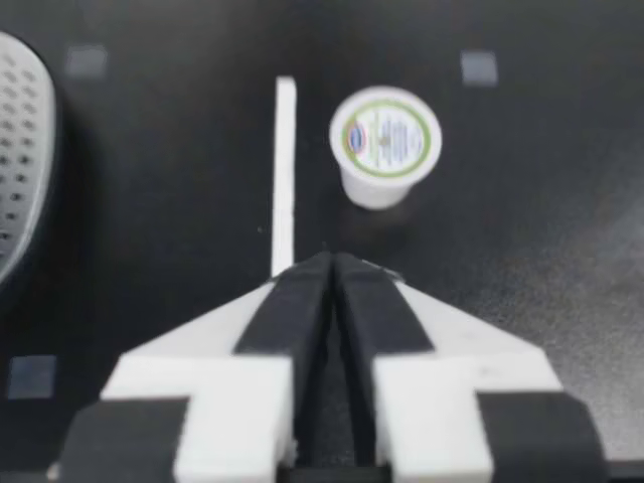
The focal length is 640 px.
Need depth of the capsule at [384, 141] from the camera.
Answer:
29.3 cm
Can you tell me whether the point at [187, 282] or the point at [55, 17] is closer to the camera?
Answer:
The point at [187, 282]
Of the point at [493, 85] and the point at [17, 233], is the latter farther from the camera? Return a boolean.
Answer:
False
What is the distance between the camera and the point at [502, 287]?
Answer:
30.9 cm
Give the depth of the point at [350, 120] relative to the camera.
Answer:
29.5 cm
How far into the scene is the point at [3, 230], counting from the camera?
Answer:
27.5 cm
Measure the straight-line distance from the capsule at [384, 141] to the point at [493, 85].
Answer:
9.7 cm
